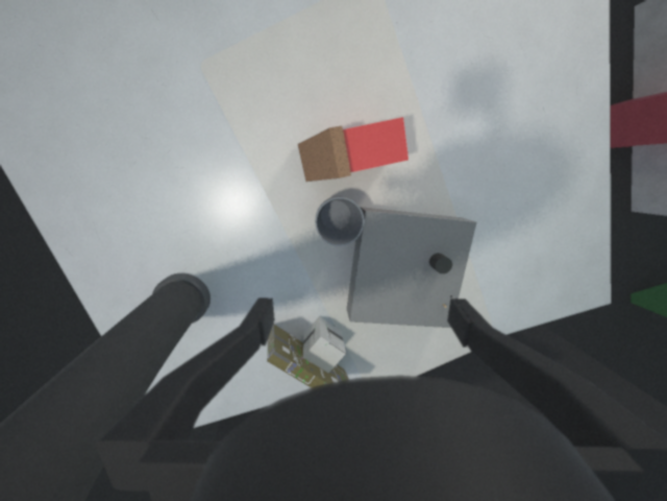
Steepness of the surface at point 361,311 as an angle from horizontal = 0°
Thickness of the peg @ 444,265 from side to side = 2.8 cm
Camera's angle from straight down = 16°
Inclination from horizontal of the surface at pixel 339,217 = 0°
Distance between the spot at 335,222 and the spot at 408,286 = 16.2 cm
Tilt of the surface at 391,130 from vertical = 90°
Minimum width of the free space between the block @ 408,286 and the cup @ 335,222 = 0.5 cm
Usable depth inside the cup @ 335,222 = 6.6 cm
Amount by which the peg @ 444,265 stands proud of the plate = 2.5 cm
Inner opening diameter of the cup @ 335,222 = 6.7 cm
